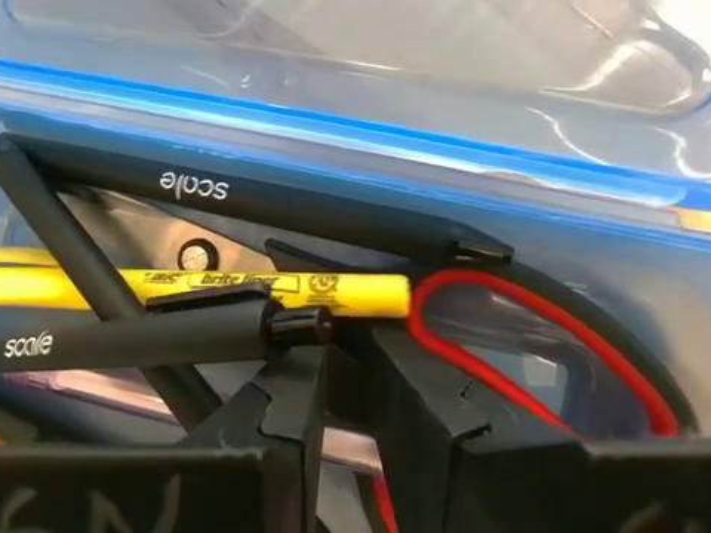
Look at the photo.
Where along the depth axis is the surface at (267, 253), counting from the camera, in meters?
Approx. 0.118 meters
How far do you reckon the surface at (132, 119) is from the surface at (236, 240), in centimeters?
Approx. 4.5 centimeters
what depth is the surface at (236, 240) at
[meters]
Approx. 0.120 meters
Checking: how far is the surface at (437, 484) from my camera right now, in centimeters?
Approx. 6.7 centimeters
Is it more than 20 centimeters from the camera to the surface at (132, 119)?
No
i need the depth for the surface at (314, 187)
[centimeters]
Approx. 11.4 centimeters
